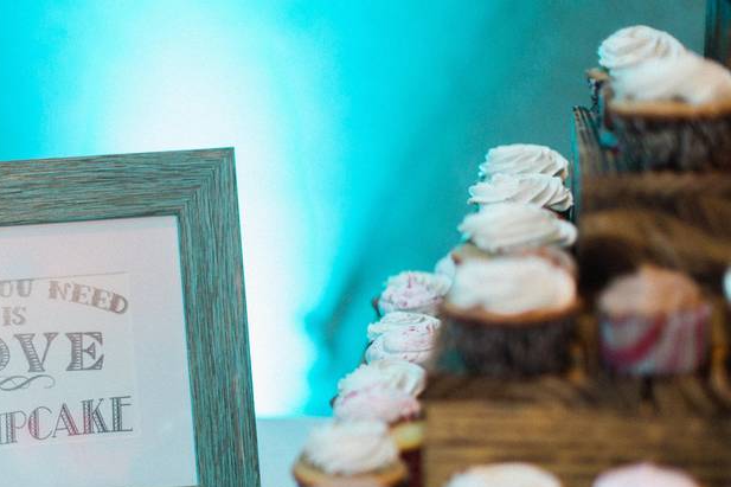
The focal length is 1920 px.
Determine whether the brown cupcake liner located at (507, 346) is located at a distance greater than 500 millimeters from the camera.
Yes.
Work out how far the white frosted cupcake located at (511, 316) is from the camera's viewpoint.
105.4 centimeters.
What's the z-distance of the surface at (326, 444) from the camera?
115.1 centimeters.
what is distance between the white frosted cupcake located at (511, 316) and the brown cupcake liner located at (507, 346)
1.6 centimeters.
